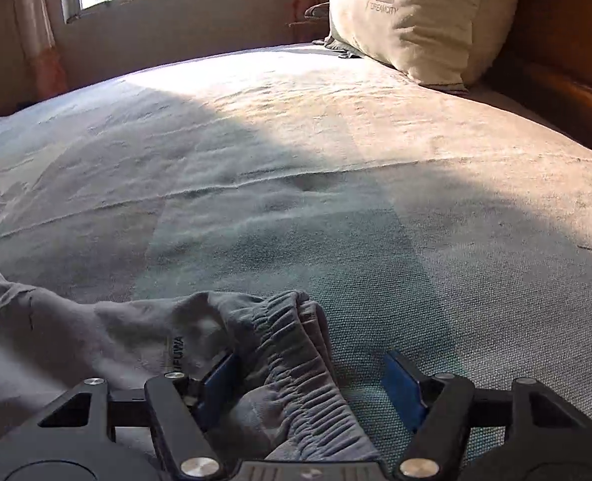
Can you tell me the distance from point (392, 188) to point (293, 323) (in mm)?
162

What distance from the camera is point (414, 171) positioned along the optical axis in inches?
10.83

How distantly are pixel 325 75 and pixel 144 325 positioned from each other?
0.593 meters

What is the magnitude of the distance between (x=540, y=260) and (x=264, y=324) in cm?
15.4

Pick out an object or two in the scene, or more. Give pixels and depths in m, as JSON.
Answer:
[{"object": "elastic waistband", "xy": [288, 355], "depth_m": 0.121}]

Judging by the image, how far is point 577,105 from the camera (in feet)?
1.225

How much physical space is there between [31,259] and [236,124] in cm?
27.3

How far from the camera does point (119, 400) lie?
0.076 m

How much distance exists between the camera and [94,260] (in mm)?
222

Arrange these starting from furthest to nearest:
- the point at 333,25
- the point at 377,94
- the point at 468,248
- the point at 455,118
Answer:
1. the point at 333,25
2. the point at 377,94
3. the point at 455,118
4. the point at 468,248

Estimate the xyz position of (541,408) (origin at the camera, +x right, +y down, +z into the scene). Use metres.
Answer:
(0.058, 0.038, 0.067)

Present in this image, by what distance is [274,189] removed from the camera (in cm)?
27.2

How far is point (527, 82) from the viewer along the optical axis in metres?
0.469

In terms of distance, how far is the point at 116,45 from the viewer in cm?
209.5

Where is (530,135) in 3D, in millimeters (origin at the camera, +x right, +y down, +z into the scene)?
(257, -122, 340)

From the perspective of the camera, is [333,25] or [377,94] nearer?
[377,94]

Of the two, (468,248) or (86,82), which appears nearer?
(468,248)

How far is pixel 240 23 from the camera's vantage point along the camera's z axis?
2.119 metres
